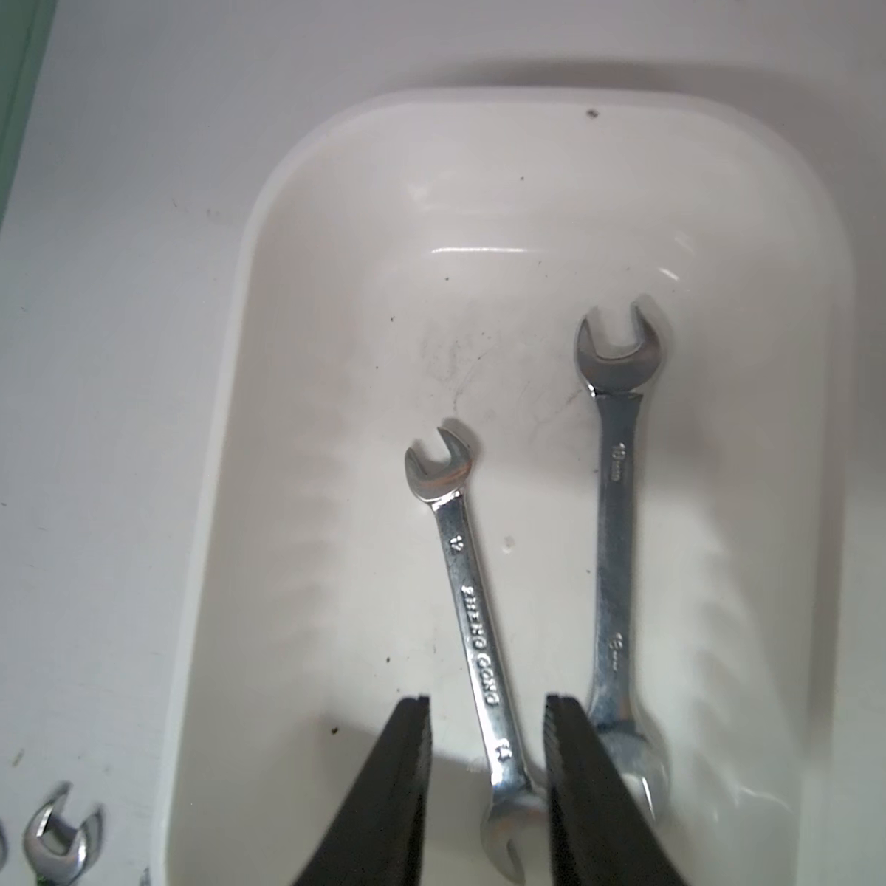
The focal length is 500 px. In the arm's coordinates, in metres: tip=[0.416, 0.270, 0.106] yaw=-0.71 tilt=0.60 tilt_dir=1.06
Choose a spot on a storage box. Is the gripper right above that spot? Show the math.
Storage box: at (462, 307)
Going straight down, the gripper lands at: (513, 618)
Error right in the image ≈ -0.020 m
Error up in the image ≈ 0.111 m
Image right, in the arm's axes = (cos(yaw), sin(yaw)) = (cos(-0.71), sin(-0.71)) = (0.758, -0.652)
Image up, in the arm's axes = (-sin(yaw), cos(yaw)) = (0.652, 0.758)
Move = error right · image right + error up · image up = -0.020 · (0.758, -0.652) + 0.111 · (0.652, 0.758) = (0.057, 0.097) m
Target = tip + move = (0.416, 0.270) + (0.057, 0.097) = (0.473, 0.367) m
Distance to move = √(0.057² + 0.097²) = 0.113 m
Lined up (within 0.02 m)? 0.113 ≥ 0.02, so no
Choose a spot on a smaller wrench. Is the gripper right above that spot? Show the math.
Smaller wrench: at (471, 613)
Going straight down, the gripper lands at: (513, 618)
Error right in the image ≈ -0.015 m
Error up in the image ≈ 0.000 m
Image right, in the arm's axes = (cos(yaw), sin(yaw)) = (cos(-0.71), sin(-0.71)) = (0.758, -0.652)
Image up, in the arm's axes = (-sin(yaw), cos(yaw)) = (0.652, 0.758)
Move = error right · image right + error up · image up = -0.015 · (0.758, -0.652) + 0.000 · (0.652, 0.758) = (-0.011, 0.010) m
Target = tip + move = (0.416, 0.270) + (-0.011, 0.010) = (0.405, 0.280) m
Distance to move = √((-0.011)² + 0.010²) = 0.015 m
Lined up (within 0.02 m)? 0.015 < 0.02, so yes
